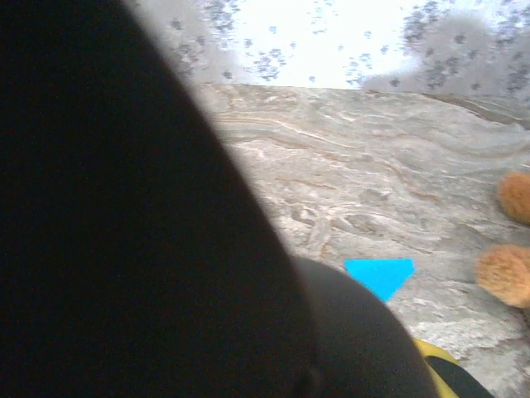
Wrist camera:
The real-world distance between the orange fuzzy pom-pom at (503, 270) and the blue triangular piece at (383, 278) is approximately 9.1 centimeters.
